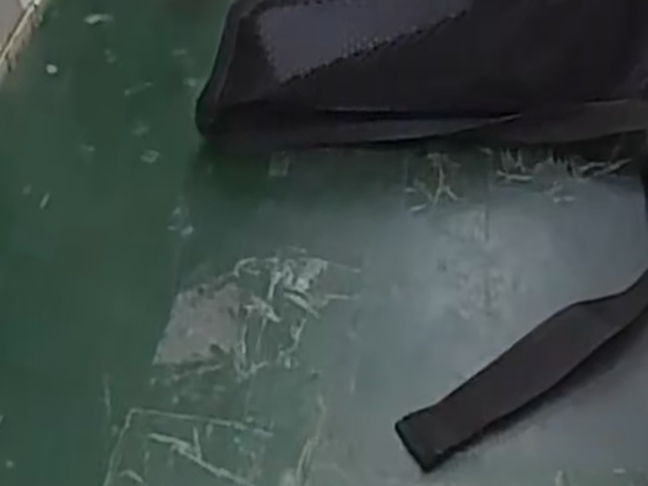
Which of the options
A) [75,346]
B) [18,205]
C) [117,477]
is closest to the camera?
[117,477]

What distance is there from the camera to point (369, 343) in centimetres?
40.3

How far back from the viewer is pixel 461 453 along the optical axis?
364mm

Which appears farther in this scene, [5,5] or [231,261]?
[5,5]

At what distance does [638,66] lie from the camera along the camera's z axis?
1.479ft

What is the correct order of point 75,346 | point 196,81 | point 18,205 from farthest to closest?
1. point 196,81
2. point 18,205
3. point 75,346

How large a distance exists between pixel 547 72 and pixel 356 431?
0.208m

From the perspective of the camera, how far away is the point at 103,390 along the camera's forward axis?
0.401 m

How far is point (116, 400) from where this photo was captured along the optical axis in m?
0.396

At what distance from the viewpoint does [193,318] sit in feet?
1.372

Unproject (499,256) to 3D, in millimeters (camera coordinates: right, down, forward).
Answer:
(86, 7, 431)

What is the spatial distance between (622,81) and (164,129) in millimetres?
248

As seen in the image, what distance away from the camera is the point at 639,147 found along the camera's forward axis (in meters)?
0.451

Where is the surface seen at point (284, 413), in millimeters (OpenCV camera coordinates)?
(-16, 72, 384)

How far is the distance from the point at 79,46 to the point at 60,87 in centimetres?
3.3

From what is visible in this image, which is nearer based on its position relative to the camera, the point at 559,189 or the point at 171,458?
the point at 171,458

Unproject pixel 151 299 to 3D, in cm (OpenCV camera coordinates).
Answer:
(-8.0, 2.6, 42.7)

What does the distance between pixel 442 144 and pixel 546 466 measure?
0.589 ft

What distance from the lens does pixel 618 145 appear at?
45.4 cm

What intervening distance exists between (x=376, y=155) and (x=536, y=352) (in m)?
0.145

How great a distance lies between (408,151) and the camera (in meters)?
0.467

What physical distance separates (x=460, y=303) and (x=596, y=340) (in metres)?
0.066

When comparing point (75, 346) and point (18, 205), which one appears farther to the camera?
point (18, 205)
